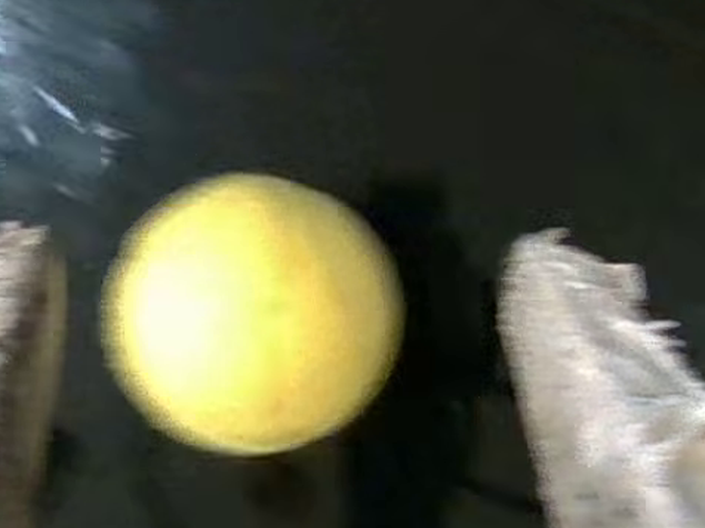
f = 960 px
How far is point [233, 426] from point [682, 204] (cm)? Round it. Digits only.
13

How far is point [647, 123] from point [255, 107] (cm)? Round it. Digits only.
10

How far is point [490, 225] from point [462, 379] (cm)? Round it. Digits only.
4

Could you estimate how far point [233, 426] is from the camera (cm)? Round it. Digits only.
21

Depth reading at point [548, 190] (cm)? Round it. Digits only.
26

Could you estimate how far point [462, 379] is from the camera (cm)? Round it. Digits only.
26

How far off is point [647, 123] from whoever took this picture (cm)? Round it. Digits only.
26

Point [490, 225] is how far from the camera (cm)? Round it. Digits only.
26

